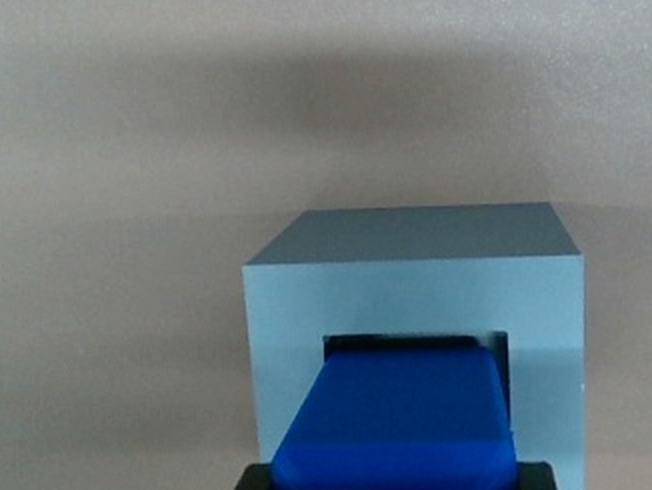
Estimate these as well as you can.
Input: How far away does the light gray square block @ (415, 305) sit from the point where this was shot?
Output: Approx. 20.4 centimeters.
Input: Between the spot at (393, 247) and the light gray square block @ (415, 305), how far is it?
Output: Approx. 2.2 centimeters.
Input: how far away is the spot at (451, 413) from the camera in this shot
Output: Approx. 16.4 centimeters.
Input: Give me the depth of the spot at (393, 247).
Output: Approx. 21.9 centimeters.
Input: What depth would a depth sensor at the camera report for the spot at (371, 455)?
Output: Approx. 14.9 centimeters.
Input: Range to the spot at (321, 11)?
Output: Approx. 26.9 centimeters.
